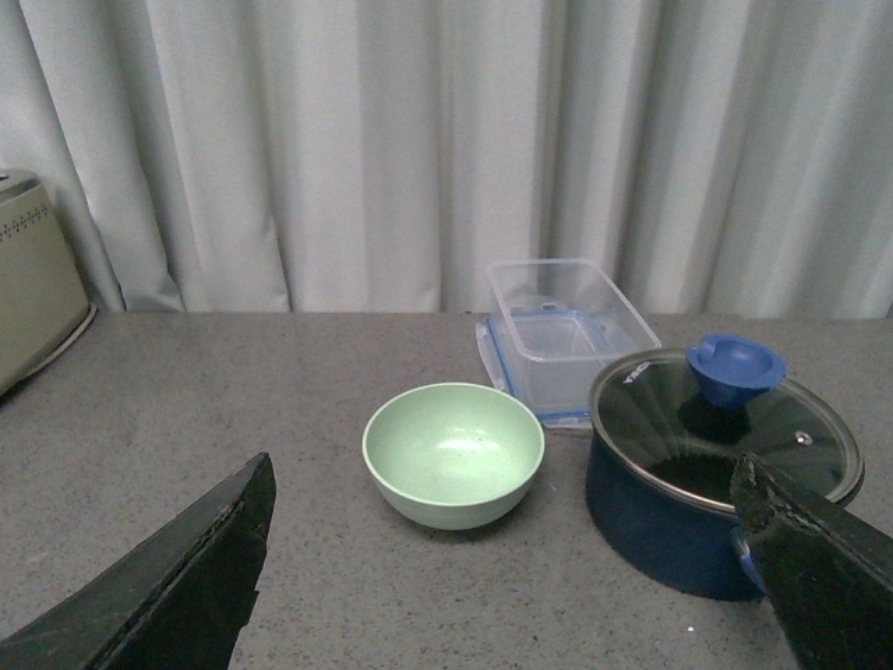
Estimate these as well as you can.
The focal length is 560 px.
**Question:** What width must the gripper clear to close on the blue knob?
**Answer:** 4.6 cm

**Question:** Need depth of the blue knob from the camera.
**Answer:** 32.5 cm

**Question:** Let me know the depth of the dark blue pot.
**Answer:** 33.7 cm

